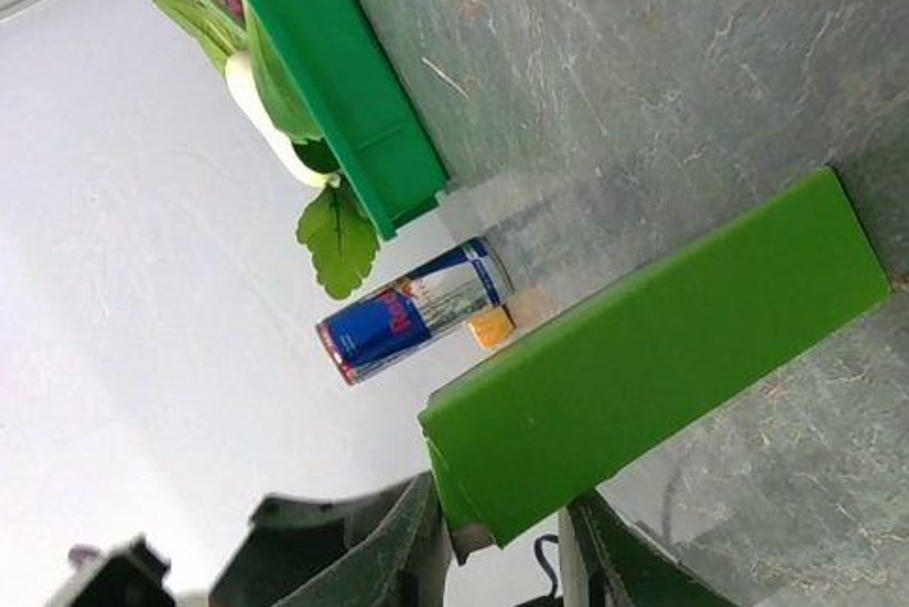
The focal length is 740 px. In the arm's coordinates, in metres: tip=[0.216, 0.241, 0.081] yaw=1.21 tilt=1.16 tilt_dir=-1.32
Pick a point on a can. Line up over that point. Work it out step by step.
Can: pixel (374, 333)
Spot straight below the gripper: (813, 323)
Error right in the image ≈ -0.141 m
Error up in the image ≈ -0.341 m
Image right, in the arm's axes = (cos(yaw), sin(yaw)) = (cos(1.21), sin(1.21)) = (0.353, 0.936)
Image up, in the arm's axes = (-sin(yaw), cos(yaw)) = (-0.936, 0.353)
Move = error right * image right + error up * image up = -0.141 * (0.353, 0.936) + (-0.341) * (-0.936, 0.353) = (0.269, -0.252) m
Target = tip + move = (0.216, 0.241) + (0.269, -0.252) = (0.485, -0.011) m
Distance to move = sqrt(0.269^2 + (-0.252)^2) = 0.369 m
Already lined up (within 0.02 m)? 0.369 >= 0.02, so no
